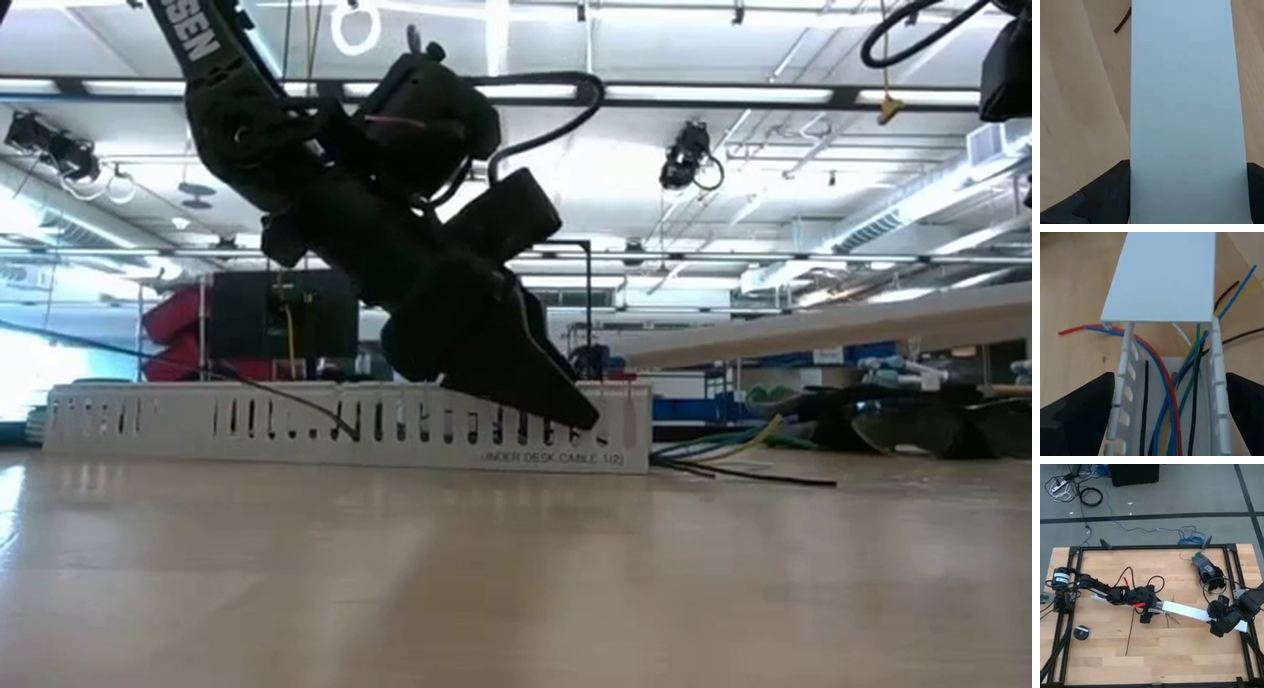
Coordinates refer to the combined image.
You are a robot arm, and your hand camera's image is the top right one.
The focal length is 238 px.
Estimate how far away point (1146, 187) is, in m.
0.102
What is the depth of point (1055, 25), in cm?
22.0
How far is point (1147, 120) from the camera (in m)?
0.108
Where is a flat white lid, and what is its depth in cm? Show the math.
Pixel: (1182, 109)
Edge pixels: (1130, 131), (1243, 131)
Apparent size = 1243 - 1130 = 113 px
True size ≈ 5.1 cm
Depth = focal length × true size / apparent size = 238 × 5.1 / 113 = 10.7 cm
